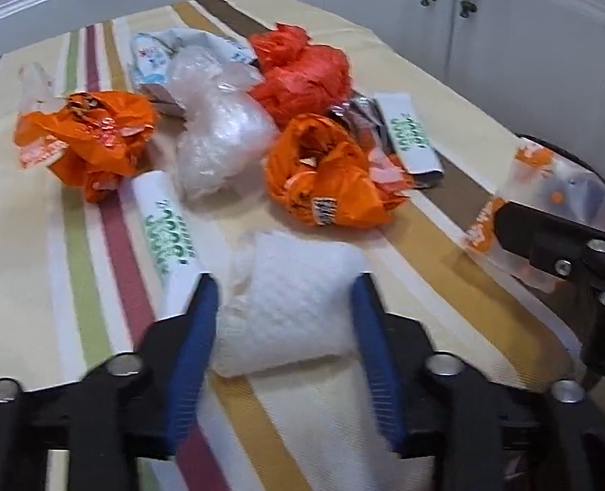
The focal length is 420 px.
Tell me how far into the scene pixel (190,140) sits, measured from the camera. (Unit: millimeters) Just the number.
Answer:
167
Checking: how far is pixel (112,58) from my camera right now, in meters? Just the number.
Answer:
0.315
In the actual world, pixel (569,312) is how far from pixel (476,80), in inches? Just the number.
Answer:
21.2
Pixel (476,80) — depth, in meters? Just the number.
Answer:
0.569
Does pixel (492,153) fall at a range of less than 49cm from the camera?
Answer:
Yes
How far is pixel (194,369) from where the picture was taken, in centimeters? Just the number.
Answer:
9.4
